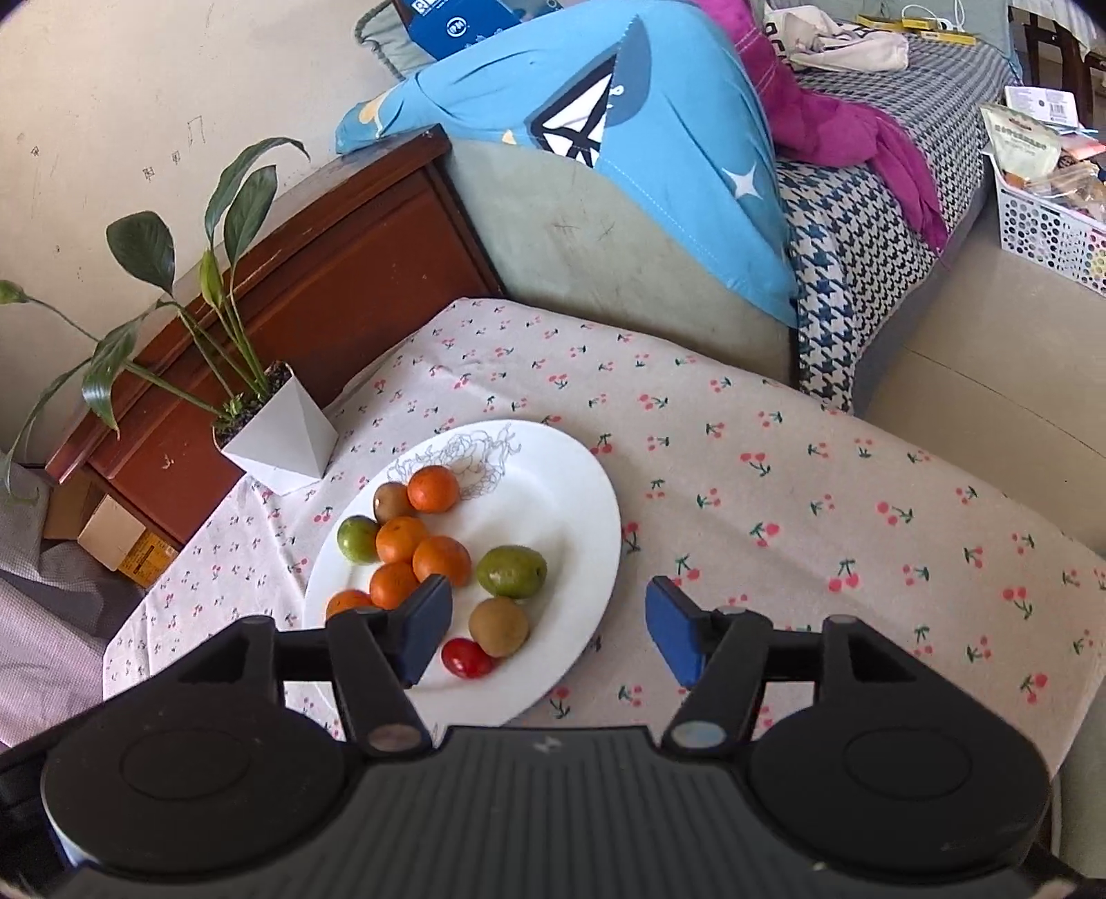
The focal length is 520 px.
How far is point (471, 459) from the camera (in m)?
0.324
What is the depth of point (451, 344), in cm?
45.6
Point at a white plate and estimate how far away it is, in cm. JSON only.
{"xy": [531, 488], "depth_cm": 29.4}
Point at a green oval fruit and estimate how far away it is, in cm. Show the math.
Location: (512, 572)
Opposite edges: (506, 596), (516, 545)
Apparent size = √((516 - 506)² + (596 - 545)²) = 52 px
True size ≈ 2.4 cm
Distance = focal length · true size / apparent size = 520 · 2.4 / 52 = 24.0 cm
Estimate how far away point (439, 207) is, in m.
0.458
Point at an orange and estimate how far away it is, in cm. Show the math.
Location: (432, 488)
Opposite edges: (407, 489), (460, 489)
Apparent size = 460 - 407 = 53 px
True size ≈ 3.1 cm
Distance = focal length · true size / apparent size = 520 · 3.1 / 53 = 30.4 cm
